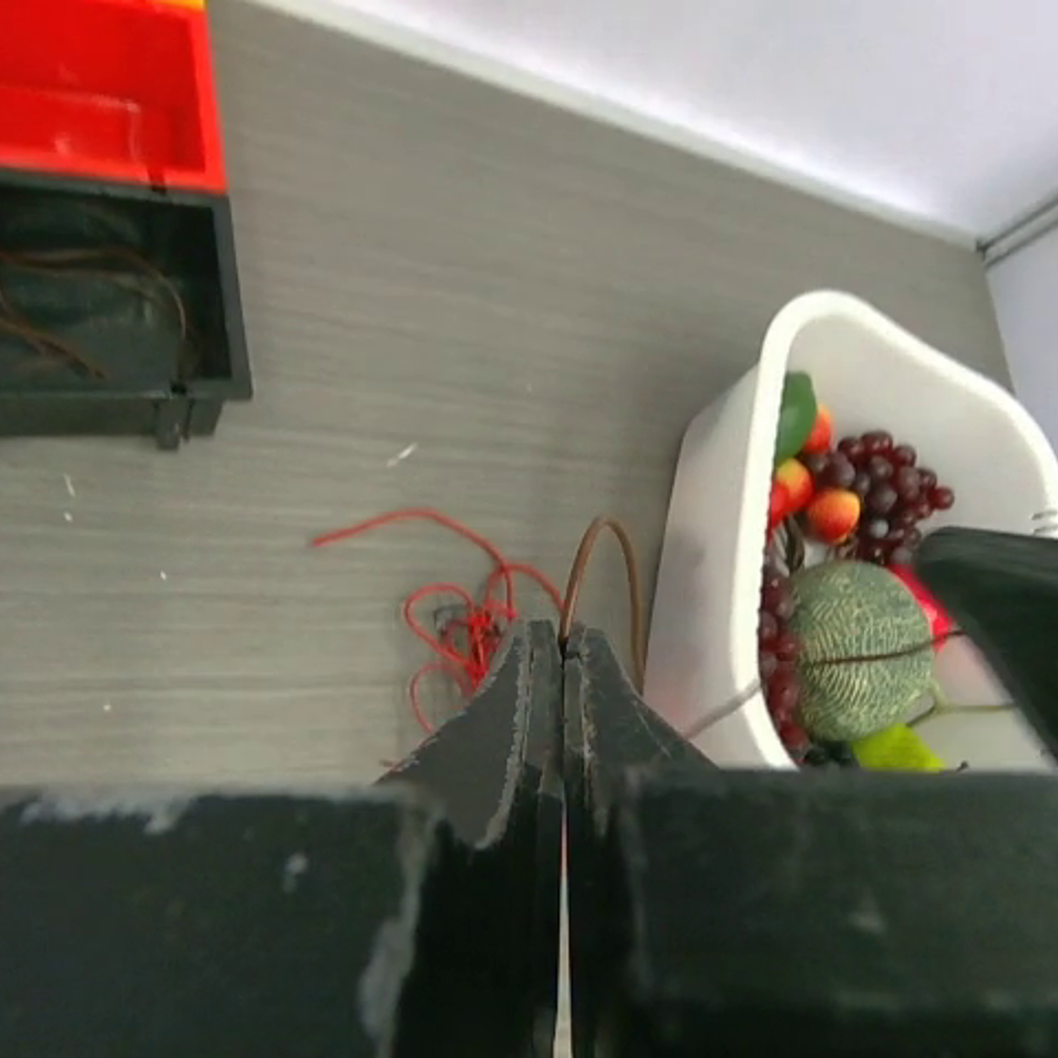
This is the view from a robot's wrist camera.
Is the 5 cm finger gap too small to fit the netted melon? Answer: Yes
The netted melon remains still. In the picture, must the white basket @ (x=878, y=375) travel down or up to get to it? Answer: Down
